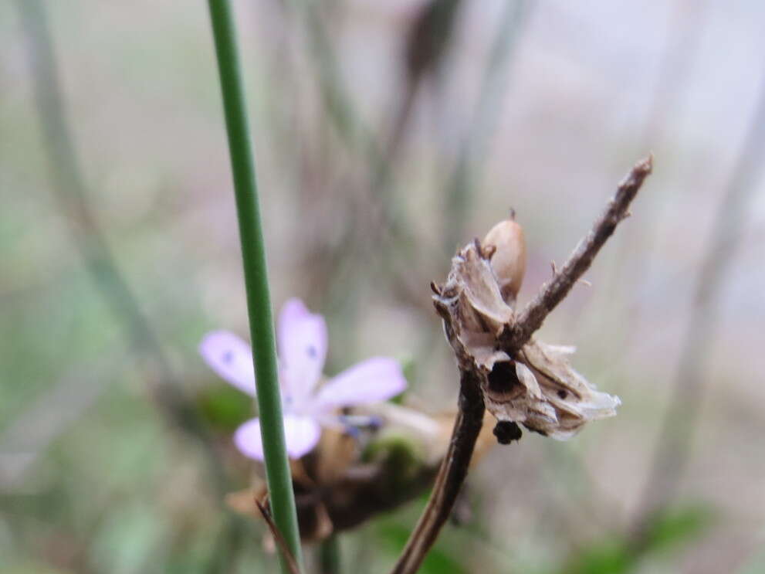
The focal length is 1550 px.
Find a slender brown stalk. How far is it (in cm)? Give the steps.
Pixel: (577, 261)
Edges: (508, 351), (654, 161)
Size in the image = sqrt((654 - 508)^2 + (351 - 161)^2) = 240 px
Real size ≈ 1.0 cm
Depth = focal length * real size / size in the image = 1550 * 1.0 / 240 = 6.5 cm
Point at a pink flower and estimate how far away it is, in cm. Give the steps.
Pixel: (302, 380)
Edges: (204, 359), (399, 392)
Size in the image = sqrt((399 - 204)^2 + (392 - 359)^2) = 198 px
Real size ≈ 1.1 cm
Depth = focal length * real size / size in the image = 1550 * 1.1 / 198 = 8.6 cm
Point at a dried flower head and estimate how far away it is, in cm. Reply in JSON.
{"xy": [506, 368], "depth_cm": 6.9}
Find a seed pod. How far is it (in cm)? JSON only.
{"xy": [508, 256], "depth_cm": 7.3}
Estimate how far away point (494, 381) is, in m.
0.069
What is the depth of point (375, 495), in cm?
9.0
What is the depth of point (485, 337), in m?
0.069
